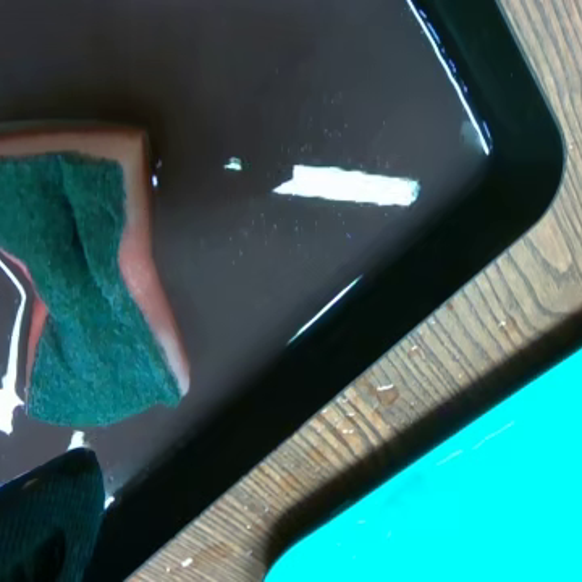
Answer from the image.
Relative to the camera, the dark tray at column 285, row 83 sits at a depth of seven inches.
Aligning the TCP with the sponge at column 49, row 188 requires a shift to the left.
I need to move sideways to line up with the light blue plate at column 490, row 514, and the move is three inches to the right.
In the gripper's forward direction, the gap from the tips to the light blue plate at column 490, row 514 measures six inches.
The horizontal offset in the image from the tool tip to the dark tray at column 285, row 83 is one inch to the left.
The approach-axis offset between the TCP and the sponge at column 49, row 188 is three inches.
